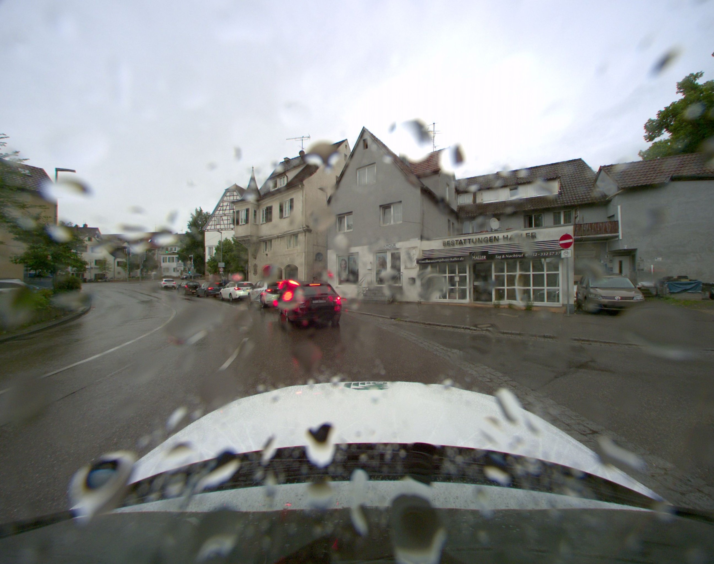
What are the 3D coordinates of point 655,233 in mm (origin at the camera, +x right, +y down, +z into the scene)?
(18911, -3010, 17213)

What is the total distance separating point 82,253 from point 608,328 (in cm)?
2264

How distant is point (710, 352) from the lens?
233 inches

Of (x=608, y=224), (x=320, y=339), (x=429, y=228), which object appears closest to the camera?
(x=320, y=339)

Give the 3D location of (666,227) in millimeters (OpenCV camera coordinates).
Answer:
(19333, -3346, 16974)

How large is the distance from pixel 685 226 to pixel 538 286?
1334 cm

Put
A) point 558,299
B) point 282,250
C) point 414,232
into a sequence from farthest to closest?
1. point 282,250
2. point 414,232
3. point 558,299

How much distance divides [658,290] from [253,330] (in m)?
22.5

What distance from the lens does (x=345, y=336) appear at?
831 centimetres

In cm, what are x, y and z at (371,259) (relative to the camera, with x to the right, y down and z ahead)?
(62, -139, 1790)

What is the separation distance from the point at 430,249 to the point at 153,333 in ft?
43.2

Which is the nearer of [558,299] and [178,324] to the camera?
[178,324]

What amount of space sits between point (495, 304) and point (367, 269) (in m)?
8.21

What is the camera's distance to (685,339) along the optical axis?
274 inches

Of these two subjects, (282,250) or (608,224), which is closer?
(608,224)

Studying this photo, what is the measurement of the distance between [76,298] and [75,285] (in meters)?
1.22

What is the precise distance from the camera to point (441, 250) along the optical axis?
15.1 metres

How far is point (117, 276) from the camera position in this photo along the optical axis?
219 feet

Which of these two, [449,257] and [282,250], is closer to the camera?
[449,257]

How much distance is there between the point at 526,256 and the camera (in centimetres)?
1196

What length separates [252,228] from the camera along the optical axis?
84.6 ft

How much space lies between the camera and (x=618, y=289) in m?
11.1

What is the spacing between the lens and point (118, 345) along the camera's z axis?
686cm
